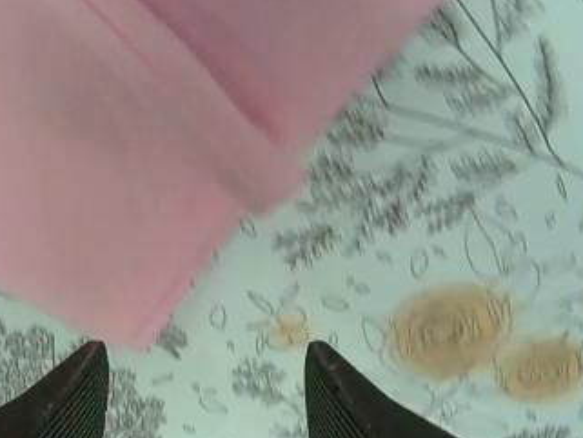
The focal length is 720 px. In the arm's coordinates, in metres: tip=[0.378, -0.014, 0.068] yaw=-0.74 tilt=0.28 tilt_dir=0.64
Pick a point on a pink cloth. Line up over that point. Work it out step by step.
Pink cloth: at (55, 48)
Going straight down, the gripper lands at: (195, 210)
Offset right in the image ≈ -0.034 m
Offset up in the image ≈ 0.046 m
Image right, in the arm's axes = (cos(yaw), sin(yaw)) = (cos(-0.74), sin(-0.74)) = (0.738, -0.674)
Image up, in the arm's axes = (-sin(yaw), cos(yaw)) = (0.674, 0.738)
Move = offset right × image right + offset up × image up = -0.034 × (0.738, -0.674) + 0.046 × (0.674, 0.738) = (0.006, 0.057) m
Target = tip + move = (0.378, -0.014) + (0.006, 0.057) = (0.384, 0.043) m
Distance to move = √(0.006² + 0.057²) = 0.057 m
Lined up to begin with (within 0.02 m)? 0.057 ≥ 0.02, so no
